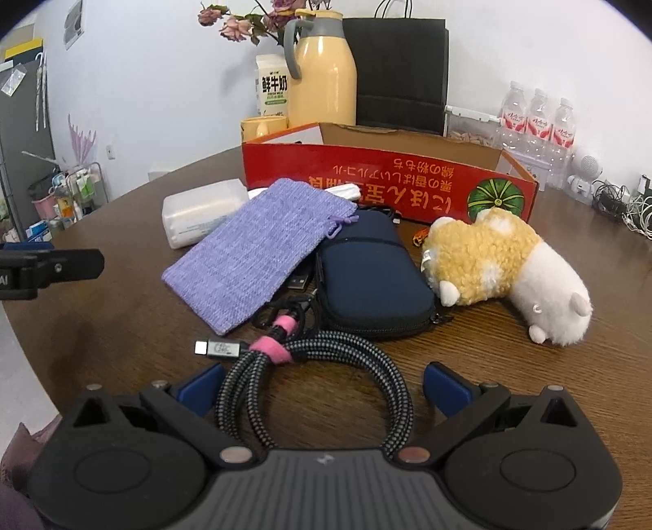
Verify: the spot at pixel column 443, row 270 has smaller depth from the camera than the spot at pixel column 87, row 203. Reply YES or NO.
YES

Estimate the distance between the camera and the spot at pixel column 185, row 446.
5.5 centimeters

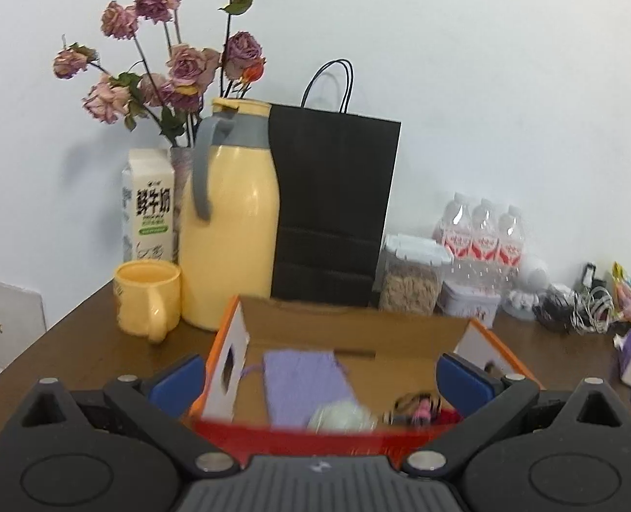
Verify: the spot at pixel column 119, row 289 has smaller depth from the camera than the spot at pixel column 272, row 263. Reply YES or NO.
YES

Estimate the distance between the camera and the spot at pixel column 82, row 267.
74.7 centimeters

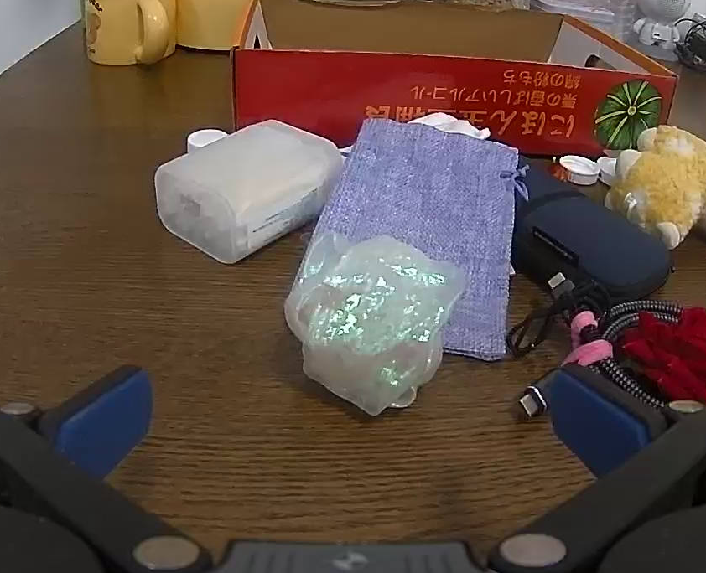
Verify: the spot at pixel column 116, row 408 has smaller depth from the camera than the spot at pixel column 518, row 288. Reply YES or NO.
YES

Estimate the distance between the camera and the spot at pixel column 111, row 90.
50.7 centimeters

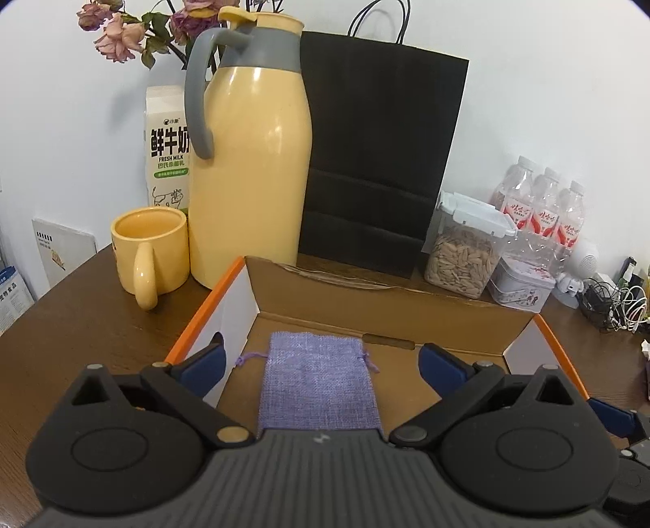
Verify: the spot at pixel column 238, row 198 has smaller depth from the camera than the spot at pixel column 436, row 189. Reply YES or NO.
YES

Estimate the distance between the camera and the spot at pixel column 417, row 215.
40.3 centimeters

